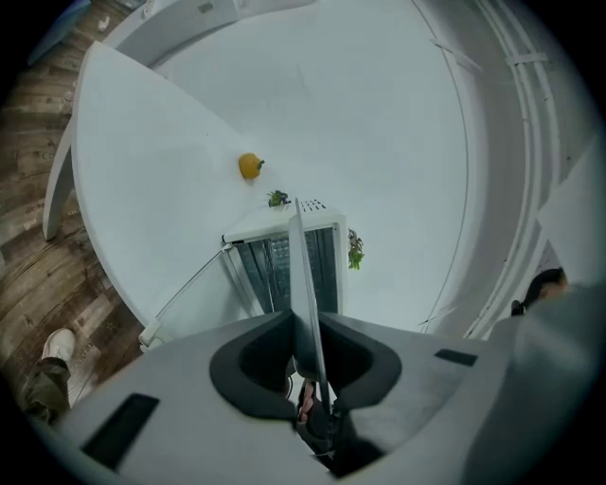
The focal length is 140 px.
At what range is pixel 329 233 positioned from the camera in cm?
31.4

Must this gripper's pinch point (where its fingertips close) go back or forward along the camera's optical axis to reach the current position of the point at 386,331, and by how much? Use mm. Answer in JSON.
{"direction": "back", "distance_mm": 43}

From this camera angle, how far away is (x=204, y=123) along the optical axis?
0.789ft

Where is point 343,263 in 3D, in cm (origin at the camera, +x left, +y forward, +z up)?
(-9.2, 31.2, -4.7)

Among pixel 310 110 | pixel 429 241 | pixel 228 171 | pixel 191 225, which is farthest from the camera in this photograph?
pixel 429 241

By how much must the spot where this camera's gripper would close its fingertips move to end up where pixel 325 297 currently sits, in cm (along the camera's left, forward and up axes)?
(-7.9, 40.5, -15.5)

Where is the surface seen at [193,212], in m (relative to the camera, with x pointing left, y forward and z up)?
(0.193, 0.217, 0.054)

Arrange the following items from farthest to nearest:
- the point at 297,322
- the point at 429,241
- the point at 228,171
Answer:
the point at 429,241
the point at 228,171
the point at 297,322

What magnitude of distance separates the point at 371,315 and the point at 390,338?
123.7 centimetres

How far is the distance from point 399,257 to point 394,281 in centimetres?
20.7

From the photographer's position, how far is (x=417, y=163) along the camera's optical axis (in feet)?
1.97

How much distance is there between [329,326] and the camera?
82 mm

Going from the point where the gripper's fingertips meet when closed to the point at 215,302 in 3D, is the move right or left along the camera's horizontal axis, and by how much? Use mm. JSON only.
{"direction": "left", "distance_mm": 166}

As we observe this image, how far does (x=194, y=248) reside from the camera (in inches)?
8.11

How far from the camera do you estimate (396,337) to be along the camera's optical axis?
0.193 feet

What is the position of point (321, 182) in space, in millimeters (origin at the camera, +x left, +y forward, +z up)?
(-89, 623, 277)

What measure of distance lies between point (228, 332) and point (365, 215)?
2.476 feet

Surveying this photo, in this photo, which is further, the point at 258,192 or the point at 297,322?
the point at 258,192

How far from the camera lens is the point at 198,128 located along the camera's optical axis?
22.3cm

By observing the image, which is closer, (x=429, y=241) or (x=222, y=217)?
(x=222, y=217)

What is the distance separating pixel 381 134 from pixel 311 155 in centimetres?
37.2

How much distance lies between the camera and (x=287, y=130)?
523 mm

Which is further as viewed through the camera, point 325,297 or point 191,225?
point 325,297

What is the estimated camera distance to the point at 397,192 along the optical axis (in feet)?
2.16

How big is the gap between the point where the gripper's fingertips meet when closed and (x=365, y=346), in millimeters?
57

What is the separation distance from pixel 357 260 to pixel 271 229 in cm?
31.3

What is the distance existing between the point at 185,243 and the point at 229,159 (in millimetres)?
331
